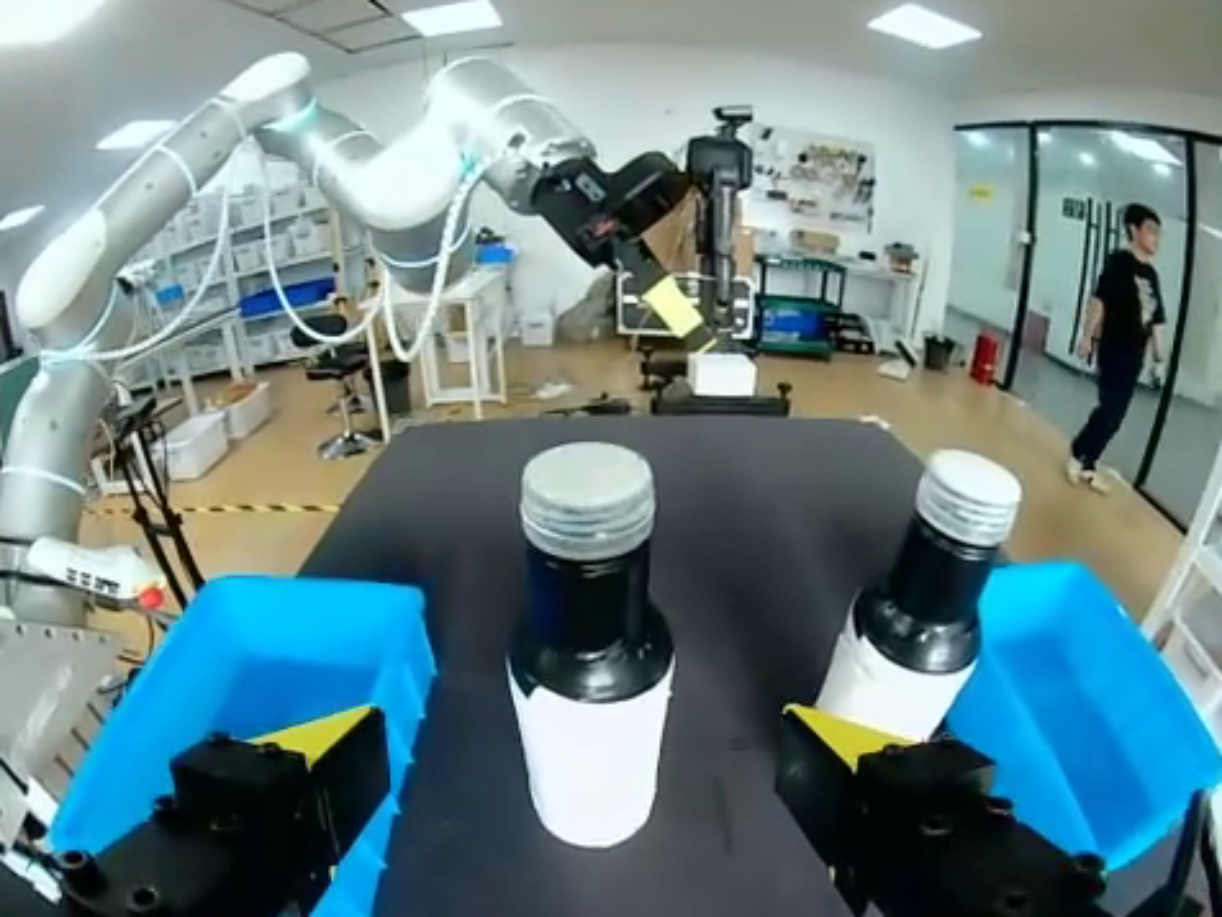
the bottle at (594,658) width estimate = 5.4 centimetres
true width of the cap at (589,491) = 3.7 centimetres
camera range to the cap at (589,491) = 14.9 centimetres
